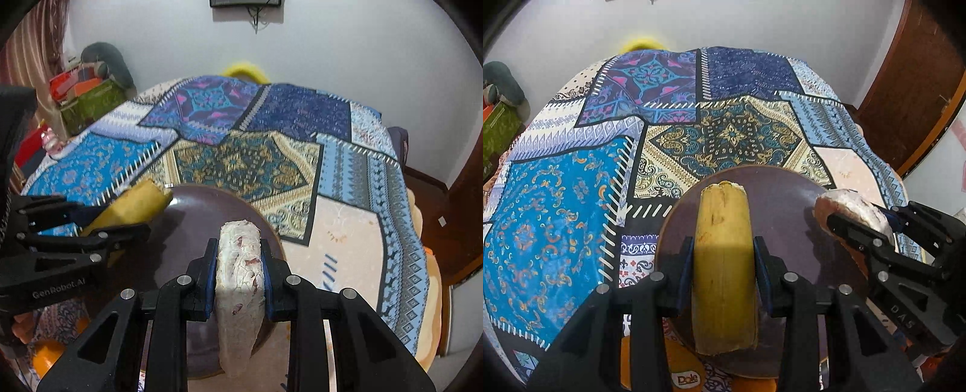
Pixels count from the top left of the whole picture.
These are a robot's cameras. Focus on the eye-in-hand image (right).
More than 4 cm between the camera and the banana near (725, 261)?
Yes
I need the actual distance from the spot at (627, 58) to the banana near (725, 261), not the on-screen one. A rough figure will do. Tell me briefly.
Approximately 43 cm.
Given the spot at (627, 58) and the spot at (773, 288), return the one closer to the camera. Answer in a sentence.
The spot at (773, 288) is nearer.
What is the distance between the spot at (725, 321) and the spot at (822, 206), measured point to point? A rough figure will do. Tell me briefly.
Just about 11 cm.
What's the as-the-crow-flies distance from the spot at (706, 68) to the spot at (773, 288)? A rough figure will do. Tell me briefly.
Approximately 39 cm.
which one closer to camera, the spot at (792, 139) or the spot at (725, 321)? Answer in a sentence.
The nearer one is the spot at (725, 321).
